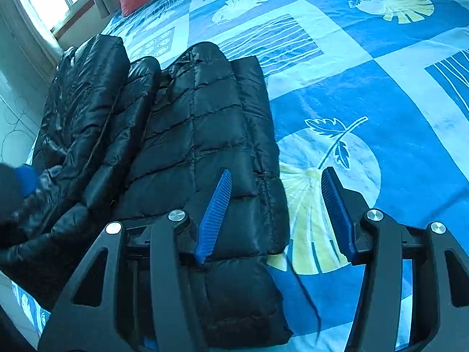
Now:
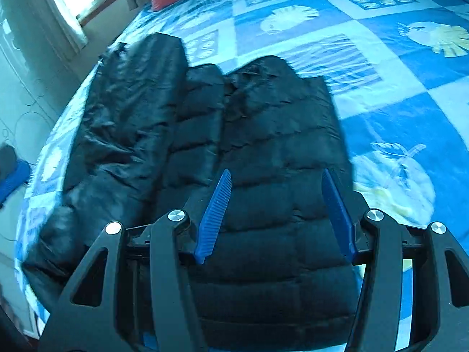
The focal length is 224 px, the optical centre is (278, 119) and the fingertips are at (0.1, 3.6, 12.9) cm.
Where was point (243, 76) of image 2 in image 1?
[177, 65]
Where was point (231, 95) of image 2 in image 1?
[168, 86]
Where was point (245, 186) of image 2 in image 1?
[157, 172]
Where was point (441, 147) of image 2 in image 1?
[390, 118]
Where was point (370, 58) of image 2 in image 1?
[312, 34]
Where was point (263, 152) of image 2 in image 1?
[178, 136]
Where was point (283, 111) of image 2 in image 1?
[200, 93]
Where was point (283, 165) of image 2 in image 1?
[192, 148]
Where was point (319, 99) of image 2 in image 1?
[245, 79]
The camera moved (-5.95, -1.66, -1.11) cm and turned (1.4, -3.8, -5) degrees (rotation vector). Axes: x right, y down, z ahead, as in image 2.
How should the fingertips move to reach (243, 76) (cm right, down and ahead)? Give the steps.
In image 1: (177, 65)
Lens distortion: too large to triangulate
Depth by eye ≈ 26.9 cm
Right of the camera ≈ -4.3 cm
Down from the camera ≈ -5.3 cm
Offset = (right, down, depth) - fingertips = (-4.3, -5.3, 26.9) - (0.1, 3.6, 12.9) = (-4.4, -8.9, 14.0) cm
Between the fingers? no
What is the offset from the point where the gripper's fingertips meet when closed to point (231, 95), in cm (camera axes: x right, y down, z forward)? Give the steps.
In image 1: (168, 86)
Lens distortion: too large to triangulate
Depth by eye ≈ 25.1 cm
Right of the camera = (x - centre x) · depth / focal length = (231 - 278) · 25.1 / 224 = -5.3 cm
Down from the camera = (y - centre y) · depth / focal length = (95 - 119) · 25.1 / 224 = -2.7 cm
Offset = (right, down, depth) - fingertips = (-5.3, -2.7, 25.1) - (0.1, 3.6, 12.9) = (-5.4, -6.3, 12.2) cm
Between the fingers? no
